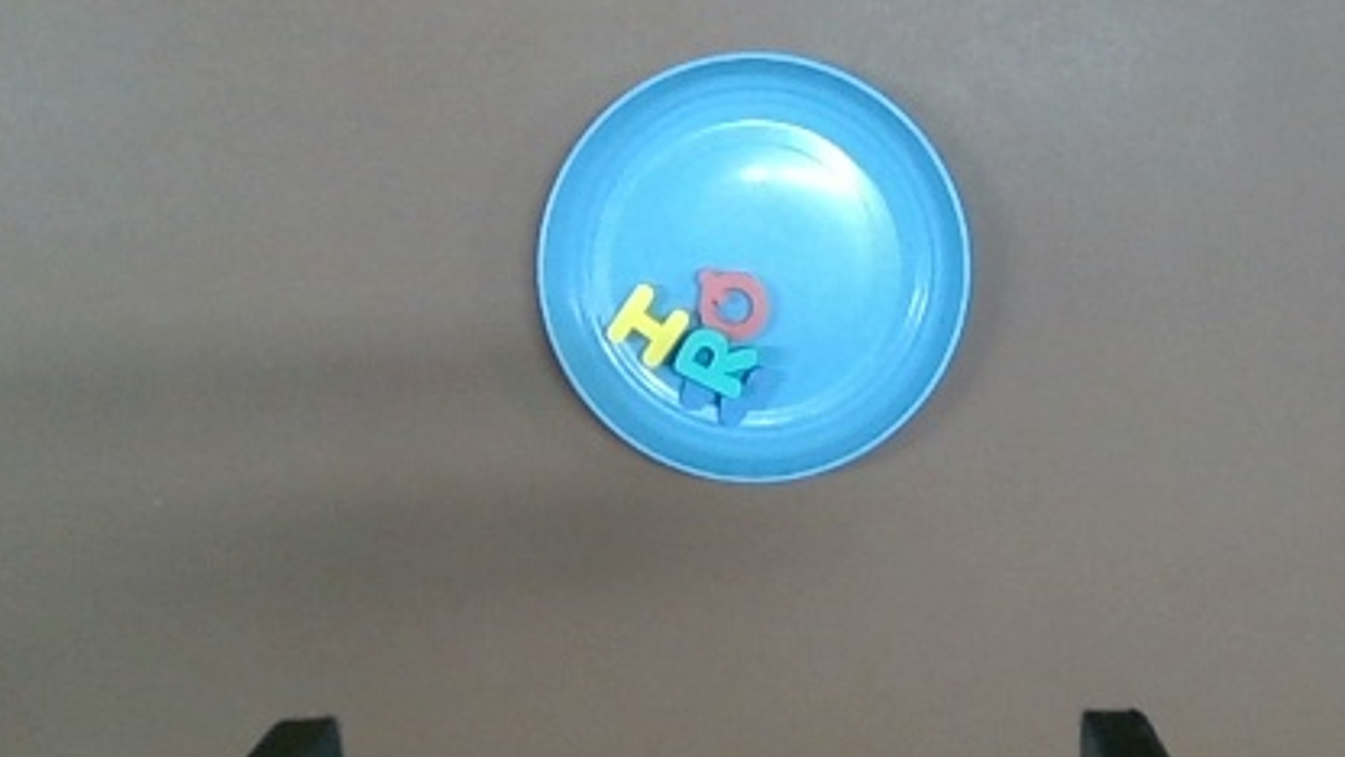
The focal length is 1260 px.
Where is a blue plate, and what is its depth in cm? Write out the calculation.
Location: (826, 189)
Opposite edges: (538, 268), (971, 268)
Size in pixels = 971 - 538 = 433 px
Physical size ≈ 19.9 cm
Distance from the camera = focal length × physical size / size in pixels = 1260 × 19.9 / 433 = 57.9 cm
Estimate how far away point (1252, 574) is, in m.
0.613
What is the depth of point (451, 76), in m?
0.587
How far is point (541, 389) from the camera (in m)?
0.600
